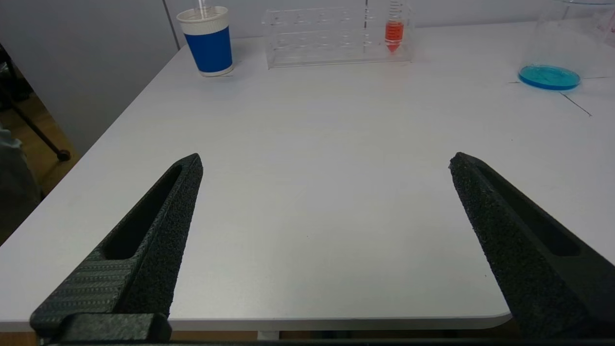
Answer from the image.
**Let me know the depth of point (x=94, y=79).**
The depth is 801 millimeters.

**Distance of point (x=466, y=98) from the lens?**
Roughly 407 millimeters.

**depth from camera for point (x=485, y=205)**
99 millimeters.

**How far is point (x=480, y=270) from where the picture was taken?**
Estimated at 225 millimeters.

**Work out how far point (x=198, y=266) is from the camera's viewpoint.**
The depth is 244 millimeters.

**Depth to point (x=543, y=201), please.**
Around 268 millimeters.

